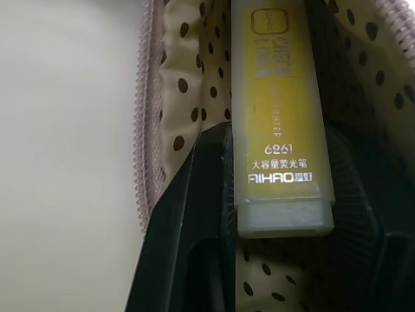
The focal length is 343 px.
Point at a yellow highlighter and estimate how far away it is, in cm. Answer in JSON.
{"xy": [277, 97], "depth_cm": 8.9}
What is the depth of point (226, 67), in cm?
10.8
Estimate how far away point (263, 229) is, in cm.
7.5
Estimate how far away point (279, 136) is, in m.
0.08
